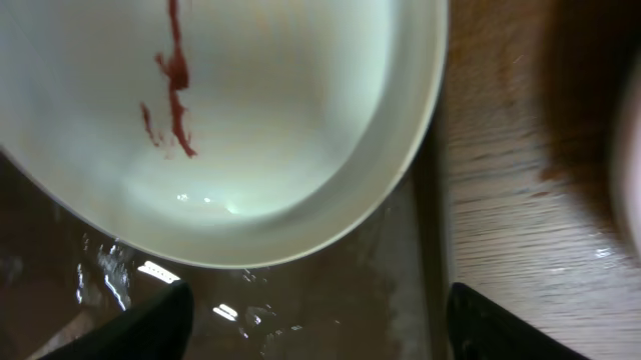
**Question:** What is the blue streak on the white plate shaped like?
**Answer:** The streak on the white plate is reddish-brown, not blue, and it is a thin, uneven line.

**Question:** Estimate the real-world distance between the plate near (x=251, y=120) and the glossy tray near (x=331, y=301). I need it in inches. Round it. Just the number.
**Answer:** 4

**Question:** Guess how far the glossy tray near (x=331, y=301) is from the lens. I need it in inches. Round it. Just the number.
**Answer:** 7

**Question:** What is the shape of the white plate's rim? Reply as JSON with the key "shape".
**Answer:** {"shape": "round"}

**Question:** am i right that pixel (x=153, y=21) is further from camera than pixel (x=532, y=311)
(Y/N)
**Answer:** N.

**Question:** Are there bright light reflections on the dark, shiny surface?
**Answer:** Yes, there are.

